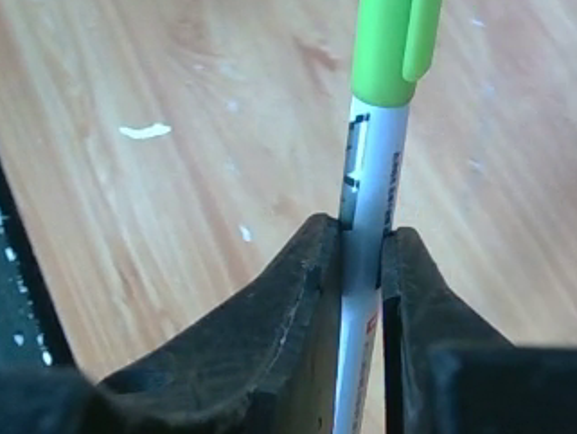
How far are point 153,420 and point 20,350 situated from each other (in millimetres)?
401

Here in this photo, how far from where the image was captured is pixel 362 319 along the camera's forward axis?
0.148 m

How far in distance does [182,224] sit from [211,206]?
2.0 centimetres

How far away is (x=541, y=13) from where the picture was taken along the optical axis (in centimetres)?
19.6

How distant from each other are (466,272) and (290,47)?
0.100m

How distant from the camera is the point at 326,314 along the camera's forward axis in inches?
4.88

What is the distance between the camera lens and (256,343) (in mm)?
90

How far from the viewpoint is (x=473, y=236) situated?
0.719 feet

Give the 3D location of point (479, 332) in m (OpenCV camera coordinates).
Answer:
(0.023, 0.014, 0.091)

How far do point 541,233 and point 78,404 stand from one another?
182 mm

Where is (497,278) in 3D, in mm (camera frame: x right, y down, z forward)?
(59, 17, 215)

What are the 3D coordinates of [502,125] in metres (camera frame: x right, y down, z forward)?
(0.060, -0.026, 0.208)

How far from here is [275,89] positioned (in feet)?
0.889

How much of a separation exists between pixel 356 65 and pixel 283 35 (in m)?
0.147

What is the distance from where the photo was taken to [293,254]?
0.125 metres

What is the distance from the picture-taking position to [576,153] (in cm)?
19.4

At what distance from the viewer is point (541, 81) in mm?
198

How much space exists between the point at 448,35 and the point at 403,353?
0.152 metres
